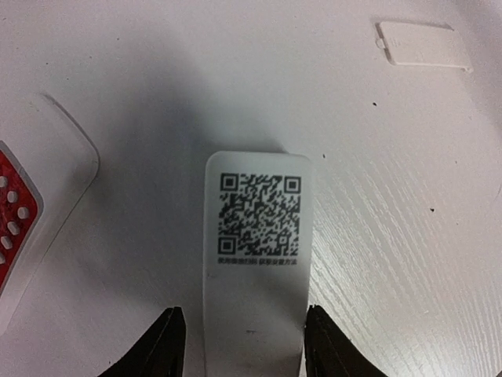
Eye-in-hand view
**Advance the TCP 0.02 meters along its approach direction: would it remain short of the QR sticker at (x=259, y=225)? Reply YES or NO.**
NO

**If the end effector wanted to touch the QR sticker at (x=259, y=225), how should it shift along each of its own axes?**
right: 0.005 meters, up: 0.041 meters, forward: 0.007 meters

